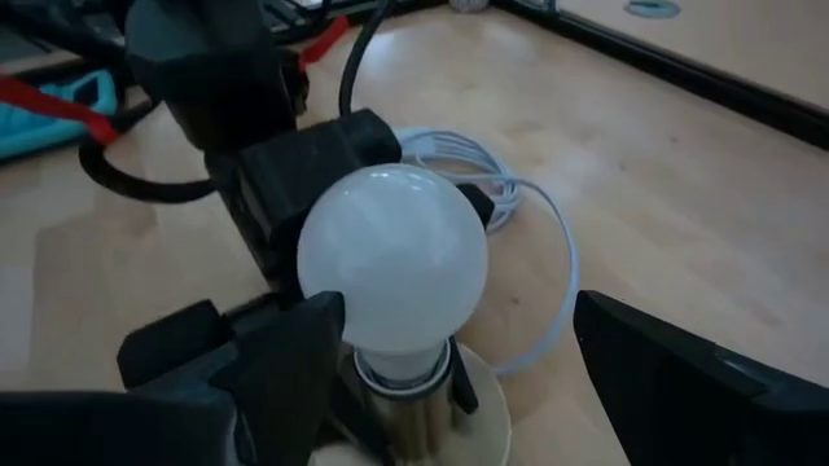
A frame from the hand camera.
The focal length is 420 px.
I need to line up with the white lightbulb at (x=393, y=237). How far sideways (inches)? Looks like 0.7 in to the left.
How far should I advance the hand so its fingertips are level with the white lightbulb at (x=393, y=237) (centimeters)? Around 0.9 cm forward.
